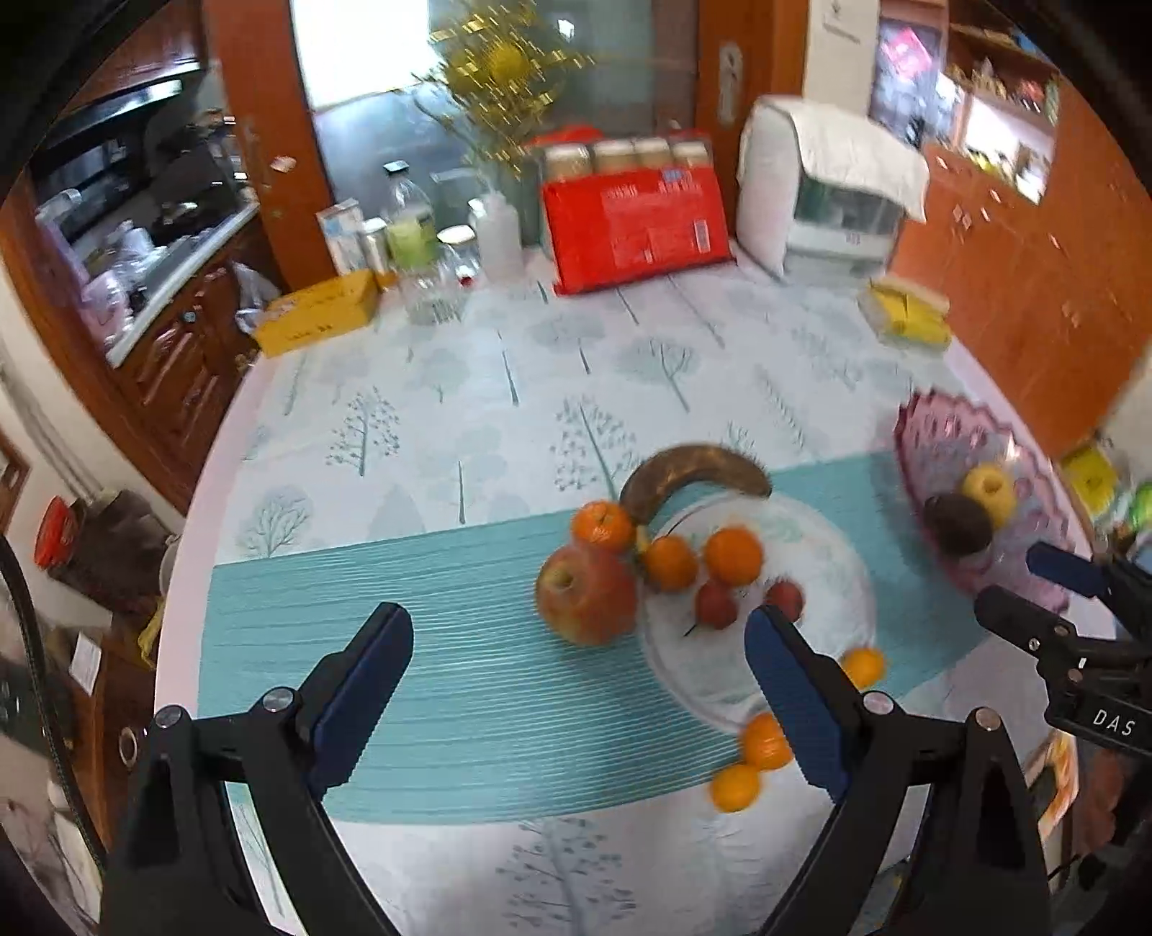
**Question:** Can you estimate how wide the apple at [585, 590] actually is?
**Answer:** 65 millimetres.

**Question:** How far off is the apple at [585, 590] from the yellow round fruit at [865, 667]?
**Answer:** 212 millimetres.

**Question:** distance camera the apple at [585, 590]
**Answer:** 264 millimetres.

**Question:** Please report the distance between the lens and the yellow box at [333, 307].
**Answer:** 503 millimetres.

